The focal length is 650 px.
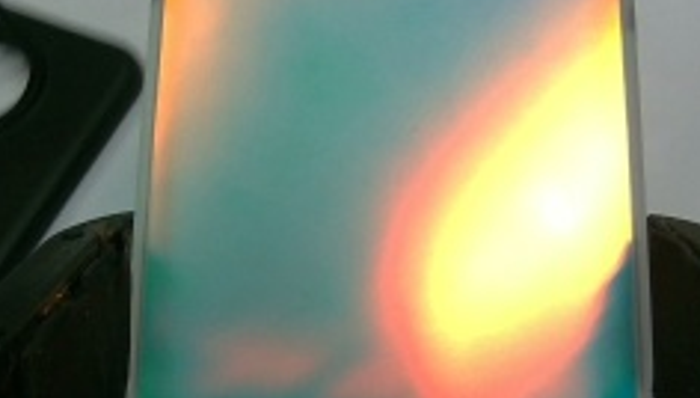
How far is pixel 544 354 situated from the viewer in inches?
3.14

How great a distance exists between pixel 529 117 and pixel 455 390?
3.6cm

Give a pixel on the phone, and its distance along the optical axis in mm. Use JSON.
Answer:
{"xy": [395, 262], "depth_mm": 80}

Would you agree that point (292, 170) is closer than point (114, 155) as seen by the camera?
Yes

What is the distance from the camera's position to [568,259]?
8.2cm

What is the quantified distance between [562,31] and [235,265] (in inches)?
2.06

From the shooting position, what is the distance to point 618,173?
0.276 ft

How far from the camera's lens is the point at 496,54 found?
85mm

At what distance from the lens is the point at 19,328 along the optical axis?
65 millimetres

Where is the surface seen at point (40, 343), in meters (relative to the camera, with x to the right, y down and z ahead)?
(-0.033, 0.015, 0.066)

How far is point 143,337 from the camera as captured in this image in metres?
0.079

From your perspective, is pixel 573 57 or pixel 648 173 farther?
pixel 648 173

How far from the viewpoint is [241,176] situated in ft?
0.267

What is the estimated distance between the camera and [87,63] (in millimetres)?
207

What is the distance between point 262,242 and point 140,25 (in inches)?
6.80

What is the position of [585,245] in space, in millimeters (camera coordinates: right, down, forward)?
(30, 6, 82)

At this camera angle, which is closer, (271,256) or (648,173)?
(271,256)

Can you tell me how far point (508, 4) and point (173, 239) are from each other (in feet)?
0.174
